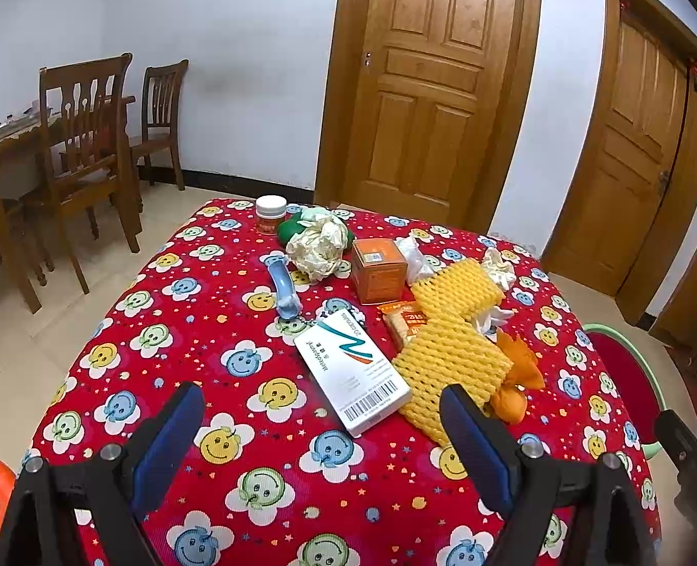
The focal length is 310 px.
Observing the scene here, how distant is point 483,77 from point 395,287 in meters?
1.611

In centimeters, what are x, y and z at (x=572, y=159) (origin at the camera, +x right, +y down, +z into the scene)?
(112.7, -62.5, 117.8)

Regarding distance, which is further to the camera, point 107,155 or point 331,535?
point 107,155

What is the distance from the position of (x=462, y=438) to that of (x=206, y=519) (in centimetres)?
15.1

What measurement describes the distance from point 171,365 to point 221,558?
0.152 meters

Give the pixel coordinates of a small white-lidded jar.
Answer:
[271,214]

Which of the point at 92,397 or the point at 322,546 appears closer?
the point at 322,546

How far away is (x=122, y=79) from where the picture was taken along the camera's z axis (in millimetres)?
758

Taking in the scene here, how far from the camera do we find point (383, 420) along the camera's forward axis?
207mm

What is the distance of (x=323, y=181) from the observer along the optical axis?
167.5 cm

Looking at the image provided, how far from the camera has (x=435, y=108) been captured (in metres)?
1.469

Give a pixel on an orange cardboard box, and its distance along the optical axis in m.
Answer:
(378, 271), 0.287 m

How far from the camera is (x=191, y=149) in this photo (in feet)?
5.761

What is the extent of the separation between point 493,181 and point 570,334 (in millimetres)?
1297

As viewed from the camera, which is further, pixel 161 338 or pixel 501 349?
pixel 161 338

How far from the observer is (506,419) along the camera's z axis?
0.199 m

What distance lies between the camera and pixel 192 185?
1.915 m

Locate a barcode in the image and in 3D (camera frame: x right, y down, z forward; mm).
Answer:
[371,400], at (16, 75, 190)

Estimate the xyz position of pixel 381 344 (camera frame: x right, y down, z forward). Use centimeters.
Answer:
(2.9, 5.3, 26.6)

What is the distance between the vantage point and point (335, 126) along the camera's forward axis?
1511 millimetres
